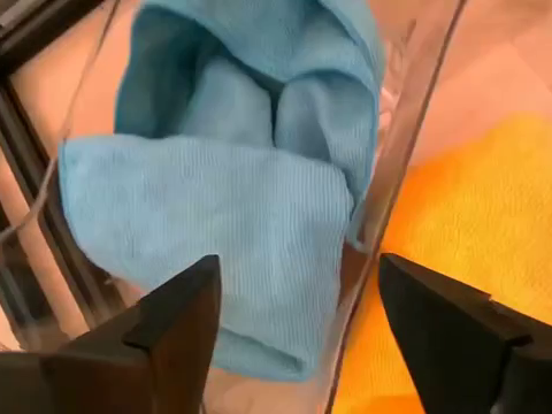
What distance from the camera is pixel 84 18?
1.001 feet

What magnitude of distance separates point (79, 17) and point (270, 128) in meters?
0.213

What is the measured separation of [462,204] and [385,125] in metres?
0.088

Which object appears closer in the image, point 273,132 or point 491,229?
point 491,229

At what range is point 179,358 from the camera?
0.072 m

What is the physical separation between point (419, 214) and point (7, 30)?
0.345 m

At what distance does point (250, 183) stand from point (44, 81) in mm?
234

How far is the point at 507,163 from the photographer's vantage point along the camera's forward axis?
0.620ft

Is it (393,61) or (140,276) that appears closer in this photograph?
(140,276)

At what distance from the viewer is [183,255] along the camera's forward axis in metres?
0.188

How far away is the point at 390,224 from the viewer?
20.6cm

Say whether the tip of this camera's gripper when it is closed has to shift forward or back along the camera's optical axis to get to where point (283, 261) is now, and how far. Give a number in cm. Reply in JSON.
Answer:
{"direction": "forward", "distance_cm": 7.1}

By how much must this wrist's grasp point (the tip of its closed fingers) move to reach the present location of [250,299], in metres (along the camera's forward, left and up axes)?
(0.072, 0.019, -0.025)

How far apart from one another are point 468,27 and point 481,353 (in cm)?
26.3

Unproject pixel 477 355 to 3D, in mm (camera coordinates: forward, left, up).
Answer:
(64, -34, -25)

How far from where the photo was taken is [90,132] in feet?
0.953

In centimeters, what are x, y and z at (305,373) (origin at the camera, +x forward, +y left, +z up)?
(18.3, -1.4, -8.2)

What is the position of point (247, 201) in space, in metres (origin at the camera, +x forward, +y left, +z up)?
(0.187, 0.014, 0.003)

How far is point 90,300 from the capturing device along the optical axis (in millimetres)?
263

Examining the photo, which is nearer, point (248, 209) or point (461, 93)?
point (248, 209)

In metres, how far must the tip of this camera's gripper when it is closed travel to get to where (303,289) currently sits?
0.075

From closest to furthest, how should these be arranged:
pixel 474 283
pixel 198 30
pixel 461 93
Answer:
pixel 474 283
pixel 198 30
pixel 461 93

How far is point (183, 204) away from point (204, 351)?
0.365 feet

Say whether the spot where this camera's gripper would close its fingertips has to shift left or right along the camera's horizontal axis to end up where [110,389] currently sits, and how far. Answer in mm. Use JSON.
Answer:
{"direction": "left", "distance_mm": 28}

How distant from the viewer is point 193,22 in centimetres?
20.7

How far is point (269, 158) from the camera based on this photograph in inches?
7.51

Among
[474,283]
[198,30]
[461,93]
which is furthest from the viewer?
[461,93]
